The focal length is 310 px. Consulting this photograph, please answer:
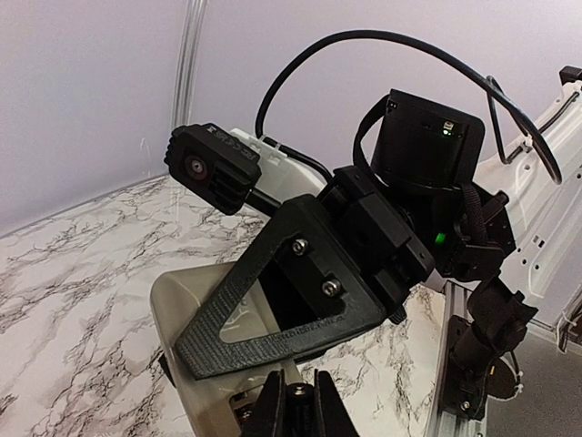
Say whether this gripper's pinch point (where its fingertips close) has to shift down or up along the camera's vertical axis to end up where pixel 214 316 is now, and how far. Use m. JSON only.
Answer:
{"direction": "up", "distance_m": 0.022}

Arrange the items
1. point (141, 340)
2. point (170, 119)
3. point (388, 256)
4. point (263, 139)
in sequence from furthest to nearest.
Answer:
point (170, 119)
point (141, 340)
point (263, 139)
point (388, 256)

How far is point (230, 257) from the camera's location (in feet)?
1.66

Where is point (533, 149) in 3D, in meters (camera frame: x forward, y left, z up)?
(0.205, -0.204, 0.065)

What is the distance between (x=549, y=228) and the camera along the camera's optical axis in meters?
0.26

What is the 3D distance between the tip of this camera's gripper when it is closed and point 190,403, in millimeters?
39

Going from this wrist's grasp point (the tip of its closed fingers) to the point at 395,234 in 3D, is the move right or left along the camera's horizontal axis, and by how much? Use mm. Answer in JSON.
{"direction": "right", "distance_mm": 40}

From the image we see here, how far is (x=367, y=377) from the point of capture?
34.4 centimetres

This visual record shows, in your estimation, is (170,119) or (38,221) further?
(170,119)

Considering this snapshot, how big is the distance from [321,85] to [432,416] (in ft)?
1.90

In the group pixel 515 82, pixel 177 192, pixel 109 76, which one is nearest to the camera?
pixel 515 82

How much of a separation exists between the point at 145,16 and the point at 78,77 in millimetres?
202

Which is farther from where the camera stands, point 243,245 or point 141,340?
point 243,245

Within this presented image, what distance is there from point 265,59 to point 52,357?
641 millimetres

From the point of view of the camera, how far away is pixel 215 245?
1.719 ft

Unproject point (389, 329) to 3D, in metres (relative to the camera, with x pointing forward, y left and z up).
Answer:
(0.428, -0.139, -0.155)

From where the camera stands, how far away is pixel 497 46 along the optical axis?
38.5 centimetres

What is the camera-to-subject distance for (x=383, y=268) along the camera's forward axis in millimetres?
128

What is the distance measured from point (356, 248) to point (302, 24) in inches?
22.42

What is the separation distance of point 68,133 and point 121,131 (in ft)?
0.44

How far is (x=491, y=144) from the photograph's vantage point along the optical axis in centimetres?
45.7

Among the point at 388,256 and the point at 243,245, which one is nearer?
the point at 388,256

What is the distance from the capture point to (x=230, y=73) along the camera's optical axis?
0.64 meters

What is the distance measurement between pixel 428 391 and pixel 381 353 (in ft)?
0.28

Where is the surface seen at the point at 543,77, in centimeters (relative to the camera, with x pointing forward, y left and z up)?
(36.6, -42.2, 25.1)

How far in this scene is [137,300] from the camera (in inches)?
14.54

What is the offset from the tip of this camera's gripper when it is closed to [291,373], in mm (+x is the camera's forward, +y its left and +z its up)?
(16, 3, -4)
